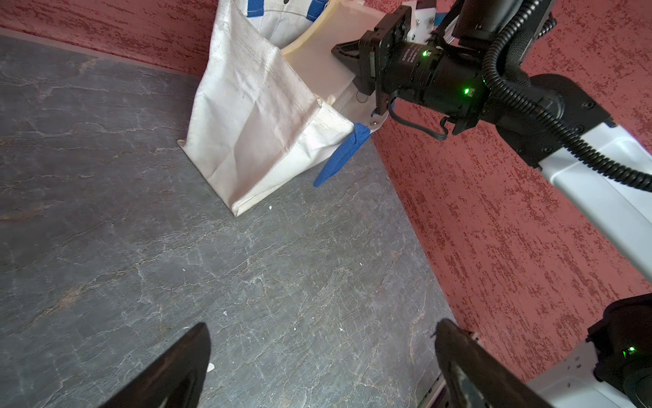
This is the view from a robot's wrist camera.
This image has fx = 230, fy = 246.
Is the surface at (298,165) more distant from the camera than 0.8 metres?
no
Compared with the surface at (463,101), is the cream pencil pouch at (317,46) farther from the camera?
yes
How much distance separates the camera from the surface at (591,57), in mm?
458 millimetres
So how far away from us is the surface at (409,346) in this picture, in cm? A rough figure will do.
50 centimetres
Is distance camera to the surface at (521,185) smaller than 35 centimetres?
no
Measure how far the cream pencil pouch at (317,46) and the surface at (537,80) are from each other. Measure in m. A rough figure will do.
0.29 metres
